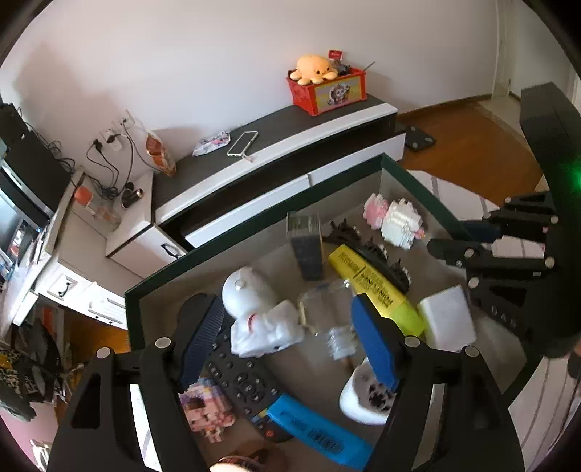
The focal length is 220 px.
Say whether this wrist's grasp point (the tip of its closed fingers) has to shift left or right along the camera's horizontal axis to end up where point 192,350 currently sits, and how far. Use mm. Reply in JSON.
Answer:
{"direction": "left", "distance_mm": 34}

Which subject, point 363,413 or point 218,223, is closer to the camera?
point 363,413

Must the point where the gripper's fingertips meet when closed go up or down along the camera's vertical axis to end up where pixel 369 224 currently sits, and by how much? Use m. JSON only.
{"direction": "up", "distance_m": 0.048}

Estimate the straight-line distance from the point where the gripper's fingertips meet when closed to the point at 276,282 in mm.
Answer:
67

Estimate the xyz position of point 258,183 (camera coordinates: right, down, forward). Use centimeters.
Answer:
(-10.7, -22.2, 88.5)

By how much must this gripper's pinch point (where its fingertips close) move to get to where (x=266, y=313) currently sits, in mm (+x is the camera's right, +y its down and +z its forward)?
(-11, 12, 6)

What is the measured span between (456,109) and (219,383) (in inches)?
95.64

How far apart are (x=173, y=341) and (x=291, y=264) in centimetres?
14.1

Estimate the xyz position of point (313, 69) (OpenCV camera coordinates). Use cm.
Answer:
(11.7, -69.8, 72.5)

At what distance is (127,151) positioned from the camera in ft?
2.62

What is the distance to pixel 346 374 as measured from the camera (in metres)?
0.14

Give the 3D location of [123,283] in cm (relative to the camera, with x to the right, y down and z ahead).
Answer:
(-71.9, 19.8, 79.1)

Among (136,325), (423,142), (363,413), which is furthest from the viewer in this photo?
(423,142)

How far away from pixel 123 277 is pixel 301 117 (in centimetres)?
108.4

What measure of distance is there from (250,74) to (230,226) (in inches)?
27.79

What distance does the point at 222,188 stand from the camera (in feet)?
2.60

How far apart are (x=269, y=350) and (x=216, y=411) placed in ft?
0.23

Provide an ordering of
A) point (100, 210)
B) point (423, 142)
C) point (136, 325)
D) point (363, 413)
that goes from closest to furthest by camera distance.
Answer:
1. point (363, 413)
2. point (136, 325)
3. point (100, 210)
4. point (423, 142)

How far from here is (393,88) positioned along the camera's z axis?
110.9 cm

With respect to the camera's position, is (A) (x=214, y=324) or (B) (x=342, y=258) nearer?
(A) (x=214, y=324)

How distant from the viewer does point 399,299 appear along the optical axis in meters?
0.15

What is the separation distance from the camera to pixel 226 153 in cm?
88.4

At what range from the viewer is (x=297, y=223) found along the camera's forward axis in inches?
5.08

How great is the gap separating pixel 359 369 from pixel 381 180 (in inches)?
6.51

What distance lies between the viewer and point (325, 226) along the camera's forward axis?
0.685 feet

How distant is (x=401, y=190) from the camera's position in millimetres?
178

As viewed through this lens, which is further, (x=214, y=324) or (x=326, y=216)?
(x=326, y=216)
